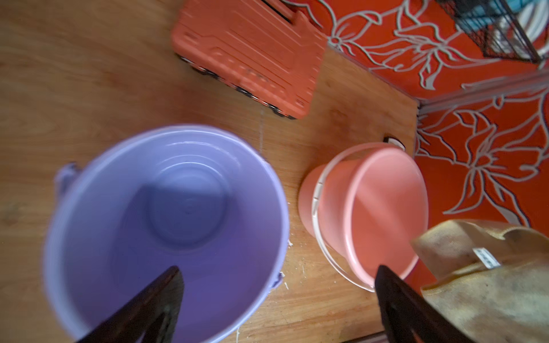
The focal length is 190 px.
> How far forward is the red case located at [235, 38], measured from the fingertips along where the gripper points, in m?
The red case located at [235, 38]: 0.325 metres.
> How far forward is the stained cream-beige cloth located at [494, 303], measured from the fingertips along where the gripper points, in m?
The stained cream-beige cloth located at [494, 303]: 0.070 metres.
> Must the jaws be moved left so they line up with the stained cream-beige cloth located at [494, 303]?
no
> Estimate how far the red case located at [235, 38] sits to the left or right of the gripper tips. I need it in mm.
About 71 millimetres left, I think.
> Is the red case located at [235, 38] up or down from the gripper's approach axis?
In the gripper's frame, the vertical direction toward the red case located at [235, 38] is up.
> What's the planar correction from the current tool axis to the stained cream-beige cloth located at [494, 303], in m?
Move the gripper 0.255 metres right and 0.147 metres down.
